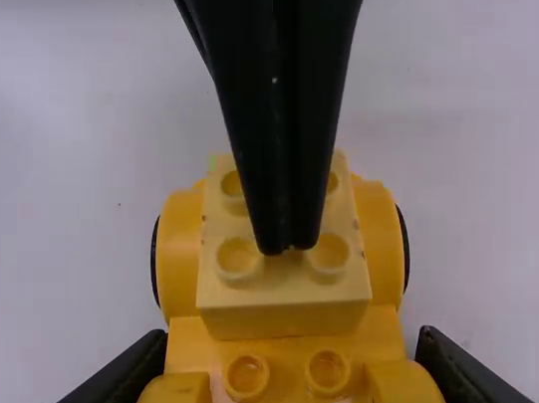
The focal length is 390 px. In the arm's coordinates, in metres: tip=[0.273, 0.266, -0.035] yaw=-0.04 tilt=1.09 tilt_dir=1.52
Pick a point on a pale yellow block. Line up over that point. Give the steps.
Pale yellow block: at (283, 281)
Going straight down, the gripper lands at: (291, 350)
Gap right in the picture ≈ -0.002 m
Gap up in the picture ≈ 0.003 m
Picture right, in the arm's axes = (cos(yaw), sin(yaw)) = (cos(-0.04), sin(-0.04)) = (0.999, -0.040)
Picture up, in the arm's axes = (-sin(yaw), cos(yaw)) = (0.040, 0.999)
Move = gap right × picture right + gap up × picture up = -0.002 × (0.999, -0.040) + 0.003 × (0.040, 0.999) = (-0.002, 0.003) m
New position = tip + move = (0.273, 0.266) + (-0.002, 0.003) = (0.271, 0.269) m
Length of the move = √((-0.002)² + 0.003²) = 0.004 m
Already lined up (within 0.02 m)? 0.004 < 0.02, so yes
